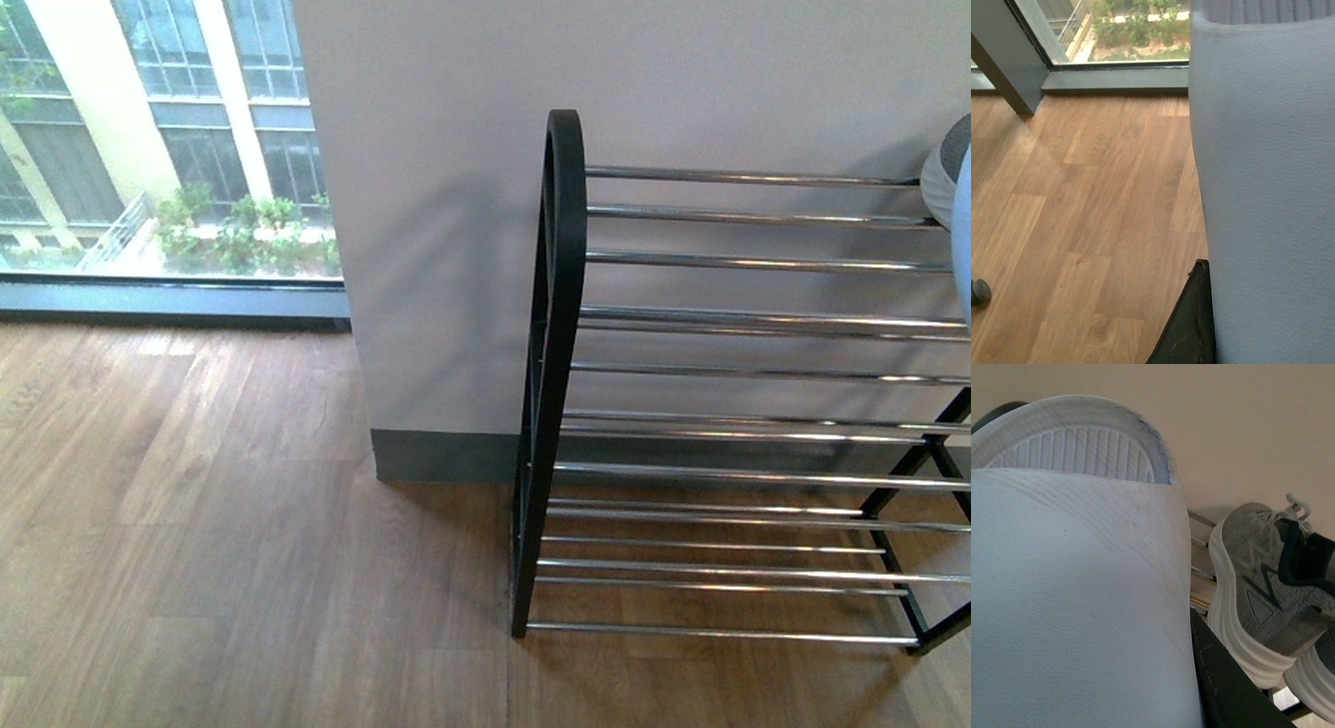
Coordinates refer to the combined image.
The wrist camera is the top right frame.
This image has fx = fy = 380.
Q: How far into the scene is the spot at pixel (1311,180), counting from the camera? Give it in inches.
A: 2.6
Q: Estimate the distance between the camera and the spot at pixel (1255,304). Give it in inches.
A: 2.7
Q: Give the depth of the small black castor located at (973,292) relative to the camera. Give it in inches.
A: 30.7
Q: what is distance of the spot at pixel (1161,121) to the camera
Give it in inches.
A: 38.6
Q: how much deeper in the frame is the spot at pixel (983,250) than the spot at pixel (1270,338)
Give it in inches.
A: 31.9
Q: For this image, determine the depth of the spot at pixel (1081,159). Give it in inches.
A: 38.0
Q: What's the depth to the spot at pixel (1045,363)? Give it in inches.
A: 27.0
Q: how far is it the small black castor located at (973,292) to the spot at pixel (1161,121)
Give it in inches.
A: 22.5
